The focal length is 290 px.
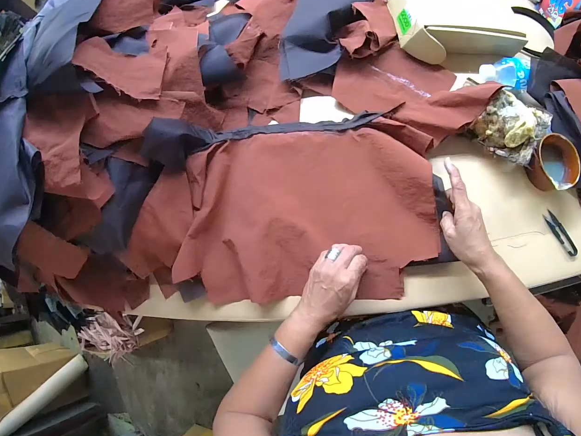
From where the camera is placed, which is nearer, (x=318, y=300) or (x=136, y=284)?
(x=318, y=300)

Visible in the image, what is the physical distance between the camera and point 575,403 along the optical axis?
4.56 inches

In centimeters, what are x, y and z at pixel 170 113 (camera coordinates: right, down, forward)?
(-18.9, -15.3, 38.8)

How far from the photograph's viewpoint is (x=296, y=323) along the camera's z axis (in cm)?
35.7

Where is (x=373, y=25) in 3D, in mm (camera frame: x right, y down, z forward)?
(125, -337, 399)

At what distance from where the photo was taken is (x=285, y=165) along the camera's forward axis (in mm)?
423

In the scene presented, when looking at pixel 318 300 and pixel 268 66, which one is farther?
pixel 268 66

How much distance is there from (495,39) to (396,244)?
403 mm

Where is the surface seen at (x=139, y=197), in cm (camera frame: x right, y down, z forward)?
(-23.8, -3.2, 40.1)

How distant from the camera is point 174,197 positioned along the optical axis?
0.424 m

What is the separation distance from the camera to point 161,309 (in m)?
0.507

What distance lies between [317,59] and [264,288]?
0.378 meters

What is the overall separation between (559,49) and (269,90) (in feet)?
1.897

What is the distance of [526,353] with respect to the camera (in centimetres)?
24.1

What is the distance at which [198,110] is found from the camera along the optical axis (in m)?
0.428

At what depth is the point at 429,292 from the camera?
0.373 m

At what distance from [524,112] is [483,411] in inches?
15.58

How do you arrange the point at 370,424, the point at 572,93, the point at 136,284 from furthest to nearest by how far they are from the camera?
the point at 136,284, the point at 572,93, the point at 370,424

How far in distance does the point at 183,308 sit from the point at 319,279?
28.7 cm

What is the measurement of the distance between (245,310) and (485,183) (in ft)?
1.433

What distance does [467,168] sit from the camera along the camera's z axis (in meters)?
0.379

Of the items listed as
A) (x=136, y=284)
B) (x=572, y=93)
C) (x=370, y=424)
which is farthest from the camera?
(x=136, y=284)
